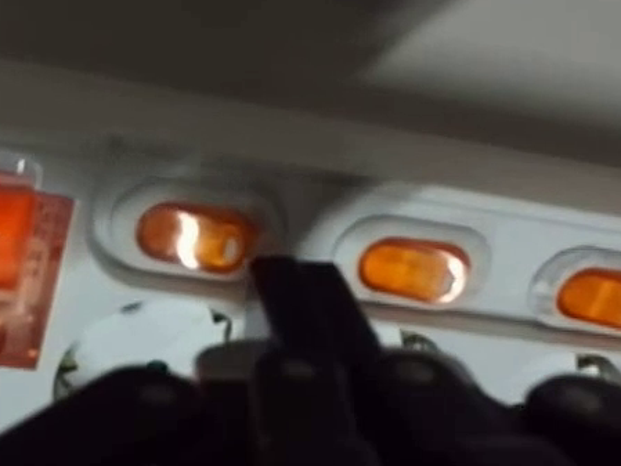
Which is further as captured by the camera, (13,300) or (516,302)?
(516,302)

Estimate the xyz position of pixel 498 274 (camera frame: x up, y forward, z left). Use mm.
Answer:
(-8, 203, -35)

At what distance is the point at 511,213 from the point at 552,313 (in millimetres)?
26

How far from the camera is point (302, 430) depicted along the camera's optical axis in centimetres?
11.0

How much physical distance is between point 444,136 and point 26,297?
9.8cm

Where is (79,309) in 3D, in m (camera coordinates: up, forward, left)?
(-0.014, 0.177, 0.041)

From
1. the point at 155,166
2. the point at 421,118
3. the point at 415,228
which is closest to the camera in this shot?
the point at 155,166

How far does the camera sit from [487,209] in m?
0.196

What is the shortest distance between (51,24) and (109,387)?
9.3 cm

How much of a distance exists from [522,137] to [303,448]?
0.458 ft

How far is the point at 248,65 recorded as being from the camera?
20.4 centimetres

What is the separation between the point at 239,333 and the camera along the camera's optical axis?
0.193 meters

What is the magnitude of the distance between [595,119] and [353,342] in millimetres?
112

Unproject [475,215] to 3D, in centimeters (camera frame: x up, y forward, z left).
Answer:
(0.3, 19.5, -2.9)

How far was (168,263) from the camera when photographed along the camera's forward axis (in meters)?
0.179

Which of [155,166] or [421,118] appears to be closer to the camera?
[155,166]

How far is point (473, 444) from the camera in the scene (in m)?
0.110

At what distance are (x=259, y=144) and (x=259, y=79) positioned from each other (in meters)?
0.028

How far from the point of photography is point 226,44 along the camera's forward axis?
0.656 ft

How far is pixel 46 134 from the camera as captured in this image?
161 millimetres

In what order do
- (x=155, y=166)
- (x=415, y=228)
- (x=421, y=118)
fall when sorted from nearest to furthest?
(x=155, y=166) < (x=415, y=228) < (x=421, y=118)

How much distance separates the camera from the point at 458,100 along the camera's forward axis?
0.221m
